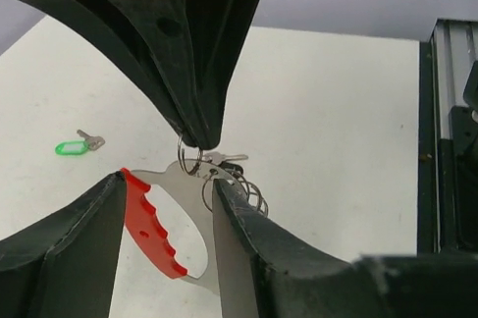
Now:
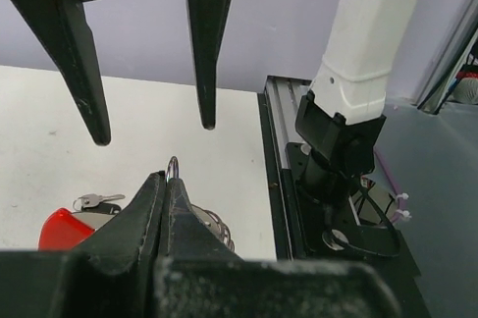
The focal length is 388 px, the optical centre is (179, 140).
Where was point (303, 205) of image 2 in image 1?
[463, 187]
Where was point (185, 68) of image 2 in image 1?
[329, 13]
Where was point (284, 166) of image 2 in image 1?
[444, 135]
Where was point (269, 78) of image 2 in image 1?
[440, 21]
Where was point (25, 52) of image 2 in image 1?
hidden
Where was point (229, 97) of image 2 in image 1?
[379, 48]
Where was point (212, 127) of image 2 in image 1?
moved
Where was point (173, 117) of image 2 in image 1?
[309, 71]
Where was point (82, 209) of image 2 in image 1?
[205, 167]
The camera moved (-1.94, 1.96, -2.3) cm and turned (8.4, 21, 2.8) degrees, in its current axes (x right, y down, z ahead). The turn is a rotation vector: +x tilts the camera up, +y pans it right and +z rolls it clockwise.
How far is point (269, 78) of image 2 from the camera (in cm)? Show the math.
Same point in image 1: (440, 21)
Lens distortion: small
With the camera's turn undone = (440, 21) rotated by (-8.4, -21, -2.8) degrees = (260, 87)
Parallax in x = 260 - 269 = -9 px, too small to triangulate
Estimated depth ≈ 75.1 cm
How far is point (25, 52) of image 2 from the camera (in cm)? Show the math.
Same point in image 1: hidden, so can't triangulate
Estimated depth ≈ 76.1 cm
